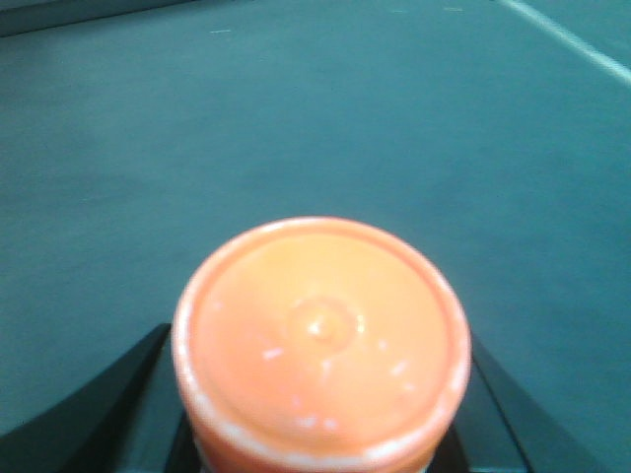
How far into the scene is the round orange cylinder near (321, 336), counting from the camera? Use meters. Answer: 0.080 m
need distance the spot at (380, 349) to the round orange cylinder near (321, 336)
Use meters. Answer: 0.010 m
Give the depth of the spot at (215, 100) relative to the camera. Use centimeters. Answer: 67.6 cm
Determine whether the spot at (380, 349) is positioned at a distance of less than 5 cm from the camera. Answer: Nope
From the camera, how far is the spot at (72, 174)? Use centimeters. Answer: 57.3 cm
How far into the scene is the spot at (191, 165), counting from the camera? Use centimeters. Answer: 58.6 cm
